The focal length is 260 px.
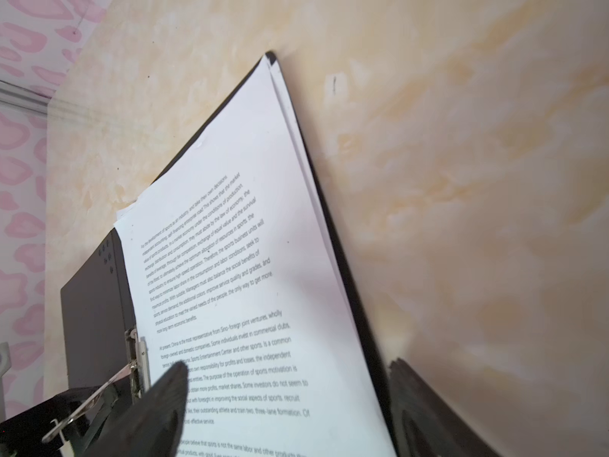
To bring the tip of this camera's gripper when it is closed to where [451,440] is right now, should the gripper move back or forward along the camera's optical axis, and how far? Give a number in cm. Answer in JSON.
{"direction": "back", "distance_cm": 3.1}

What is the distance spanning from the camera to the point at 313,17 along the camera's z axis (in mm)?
133

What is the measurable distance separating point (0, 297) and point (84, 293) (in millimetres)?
358

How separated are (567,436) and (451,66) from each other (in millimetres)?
117

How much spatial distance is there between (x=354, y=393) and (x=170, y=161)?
205mm

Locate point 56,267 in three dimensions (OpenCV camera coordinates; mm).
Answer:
(-435, 64, 417)

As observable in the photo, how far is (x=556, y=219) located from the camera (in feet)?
0.273

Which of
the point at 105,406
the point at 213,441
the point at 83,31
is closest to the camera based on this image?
the point at 213,441

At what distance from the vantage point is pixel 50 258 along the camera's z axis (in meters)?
0.446

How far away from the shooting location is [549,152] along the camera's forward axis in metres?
0.085

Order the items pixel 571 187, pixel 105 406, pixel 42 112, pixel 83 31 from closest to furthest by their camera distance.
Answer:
pixel 571 187 < pixel 105 406 < pixel 83 31 < pixel 42 112

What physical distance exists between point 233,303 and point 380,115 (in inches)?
5.10

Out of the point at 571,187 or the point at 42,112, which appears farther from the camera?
the point at 42,112

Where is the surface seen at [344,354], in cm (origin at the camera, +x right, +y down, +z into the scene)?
(1.8, 5.4, 11.9)

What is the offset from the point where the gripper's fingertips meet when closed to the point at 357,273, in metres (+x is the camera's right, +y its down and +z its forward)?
(0.031, -0.032, 0.023)

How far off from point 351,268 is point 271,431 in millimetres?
100

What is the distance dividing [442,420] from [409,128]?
0.092 m

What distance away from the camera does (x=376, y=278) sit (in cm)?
11.2

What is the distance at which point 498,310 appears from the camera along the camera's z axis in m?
0.090

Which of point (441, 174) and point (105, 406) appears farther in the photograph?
point (105, 406)

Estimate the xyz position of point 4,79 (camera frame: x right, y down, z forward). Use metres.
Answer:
(-0.592, -0.275, 0.463)

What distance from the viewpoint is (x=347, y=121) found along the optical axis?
0.398 ft

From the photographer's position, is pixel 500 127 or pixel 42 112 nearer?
pixel 500 127

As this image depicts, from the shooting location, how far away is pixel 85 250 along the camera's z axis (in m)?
0.332

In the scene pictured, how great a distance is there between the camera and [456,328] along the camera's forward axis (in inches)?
3.79

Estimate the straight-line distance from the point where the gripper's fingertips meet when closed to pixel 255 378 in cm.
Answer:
6.8

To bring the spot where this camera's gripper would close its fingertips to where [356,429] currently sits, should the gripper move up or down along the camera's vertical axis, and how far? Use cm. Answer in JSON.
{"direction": "down", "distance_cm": 3.3}
